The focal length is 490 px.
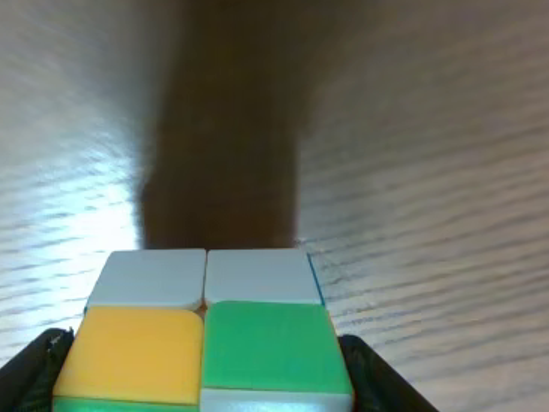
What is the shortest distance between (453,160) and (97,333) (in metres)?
0.099

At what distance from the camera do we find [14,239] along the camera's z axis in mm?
133

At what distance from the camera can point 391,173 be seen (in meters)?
0.135

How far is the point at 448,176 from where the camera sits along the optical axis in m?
0.137

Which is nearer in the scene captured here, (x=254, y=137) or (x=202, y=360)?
(x=202, y=360)

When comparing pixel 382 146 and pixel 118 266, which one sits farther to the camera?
pixel 382 146

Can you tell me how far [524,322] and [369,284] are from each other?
0.049m

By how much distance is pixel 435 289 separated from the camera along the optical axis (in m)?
0.151

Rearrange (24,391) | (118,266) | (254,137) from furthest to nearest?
(254,137) > (118,266) > (24,391)

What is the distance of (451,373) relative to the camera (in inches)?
6.49

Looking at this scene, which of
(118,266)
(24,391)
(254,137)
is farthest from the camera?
(254,137)

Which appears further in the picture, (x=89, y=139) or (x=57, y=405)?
(x=89, y=139)

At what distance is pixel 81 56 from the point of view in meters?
0.114

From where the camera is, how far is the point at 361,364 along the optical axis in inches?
3.25

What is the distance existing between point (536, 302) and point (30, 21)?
0.160 meters

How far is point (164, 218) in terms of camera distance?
0.134m

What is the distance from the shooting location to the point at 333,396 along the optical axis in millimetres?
76

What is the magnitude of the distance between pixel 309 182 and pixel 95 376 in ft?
0.253

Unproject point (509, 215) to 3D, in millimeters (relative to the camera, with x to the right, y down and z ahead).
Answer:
(63, 3, 143)

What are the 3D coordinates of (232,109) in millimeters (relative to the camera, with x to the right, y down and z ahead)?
(-11, -25, 124)

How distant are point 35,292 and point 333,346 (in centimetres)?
9.9

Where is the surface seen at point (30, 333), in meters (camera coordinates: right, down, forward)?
(-0.077, 0.041, 0.146)

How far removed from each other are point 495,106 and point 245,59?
0.208 ft
